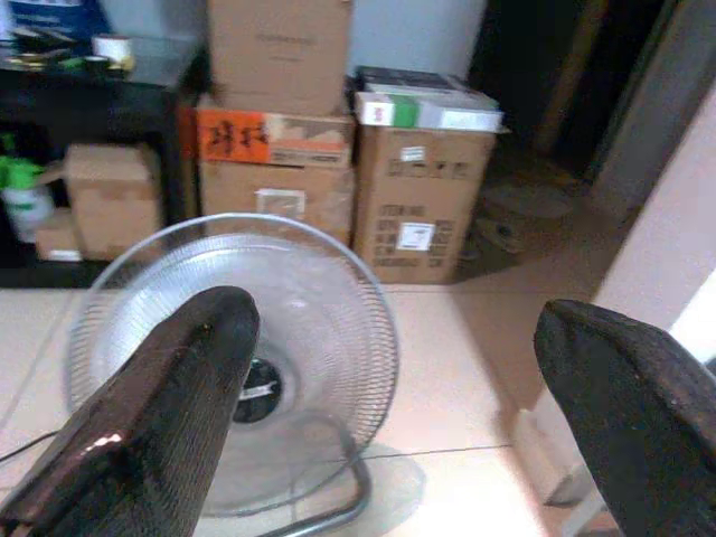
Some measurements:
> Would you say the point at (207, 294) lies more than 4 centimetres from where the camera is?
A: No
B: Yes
B
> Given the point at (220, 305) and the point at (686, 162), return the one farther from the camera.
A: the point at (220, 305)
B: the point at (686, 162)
B
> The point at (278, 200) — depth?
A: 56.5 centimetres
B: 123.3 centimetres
B
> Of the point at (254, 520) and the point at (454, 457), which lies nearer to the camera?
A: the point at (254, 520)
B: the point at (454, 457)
A
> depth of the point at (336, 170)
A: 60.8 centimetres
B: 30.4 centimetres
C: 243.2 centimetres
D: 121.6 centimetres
D
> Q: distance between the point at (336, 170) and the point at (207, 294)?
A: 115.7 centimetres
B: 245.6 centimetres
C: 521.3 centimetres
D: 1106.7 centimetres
A
